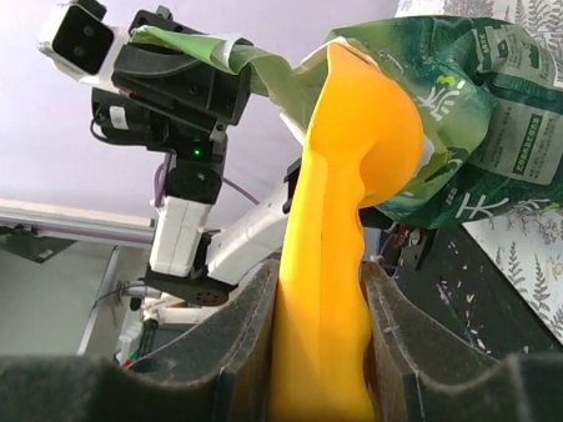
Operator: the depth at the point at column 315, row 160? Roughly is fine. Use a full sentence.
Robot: Measured from the camera, the point at column 315, row 160 is 167 millimeters away.
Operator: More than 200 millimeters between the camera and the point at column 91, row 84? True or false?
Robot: True
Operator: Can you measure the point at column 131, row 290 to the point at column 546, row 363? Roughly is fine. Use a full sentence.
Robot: The real-world distance between the point at column 131, row 290 and the point at column 546, row 363 is approximately 1074 millimeters.
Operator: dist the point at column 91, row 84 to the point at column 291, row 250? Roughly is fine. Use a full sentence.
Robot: The segment joining the point at column 91, row 84 and the point at column 291, row 250 has a length of 345 millimeters.
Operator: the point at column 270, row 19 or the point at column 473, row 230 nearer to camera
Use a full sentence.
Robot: From the camera's viewpoint, the closer of the point at column 270, row 19 and the point at column 473, row 230 is the point at column 473, row 230.
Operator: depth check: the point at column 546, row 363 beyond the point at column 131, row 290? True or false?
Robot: False
